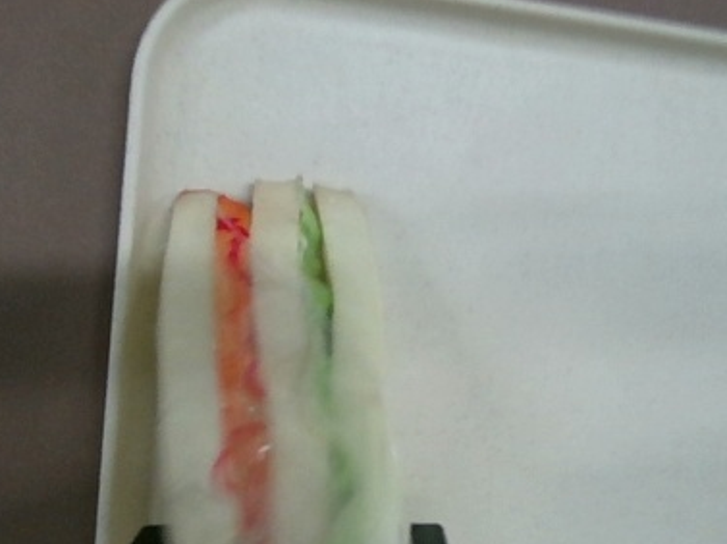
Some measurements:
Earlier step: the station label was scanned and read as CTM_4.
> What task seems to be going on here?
The gripper seems to be picking up a sandwich from a tray or placing it there.
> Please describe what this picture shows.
A sandwich with red-orange and green fillings between pale slices of bread lies on a white tray with a raised rim, with dark gripper tips at the bottom edge.
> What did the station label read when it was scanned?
The station label read CTM_4.
> Given the spot at pixel (x=247, y=199) and the sandwich at (x=276, y=446), return the one closer to the camera.
Looks like the sandwich at (x=276, y=446).
> What's the distance between the spot at pixel (x=454, y=159) and the sandwich at (x=276, y=446) (inches)?
Somewhere around 4.2 inches.
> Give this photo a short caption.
Sandwich on a white tray
